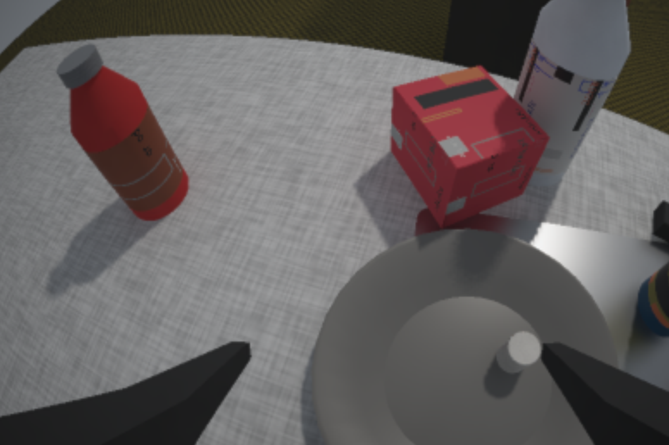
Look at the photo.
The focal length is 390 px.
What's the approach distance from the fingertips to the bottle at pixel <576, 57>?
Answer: Approximately 4.1 inches.
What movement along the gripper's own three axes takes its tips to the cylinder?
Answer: Right 2.8 inches / down 1.6 inches / forward 3.4 inches.
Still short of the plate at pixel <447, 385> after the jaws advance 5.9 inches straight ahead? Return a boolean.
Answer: False
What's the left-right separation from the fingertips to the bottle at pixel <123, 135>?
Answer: Left 7.0 inches.
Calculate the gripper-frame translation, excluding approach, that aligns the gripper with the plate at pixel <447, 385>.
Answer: Right 1.2 inches / down 2.6 inches.
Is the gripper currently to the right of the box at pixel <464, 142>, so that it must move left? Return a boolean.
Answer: False
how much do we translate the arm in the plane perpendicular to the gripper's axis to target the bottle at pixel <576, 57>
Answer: Right 4.3 inches / up 5.3 inches.
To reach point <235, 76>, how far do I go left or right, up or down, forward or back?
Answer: Left 6.8 inches / up 6.8 inches / forward 11.0 inches.
